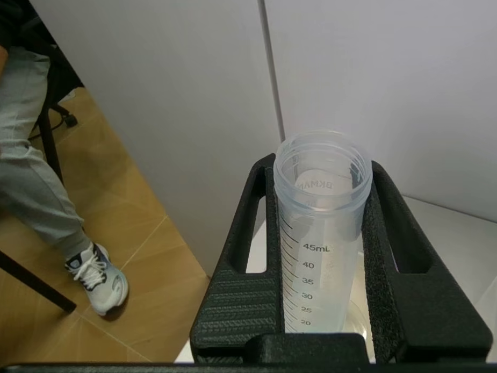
Input: Which object, the seated person or the white sneaker, has more distance to the camera?
Output: the white sneaker
Input: From the image, estimate how long the white sneaker really is.
Output: about 227 mm
Input: please estimate depth for the emptied test tube
Output: about 109 mm
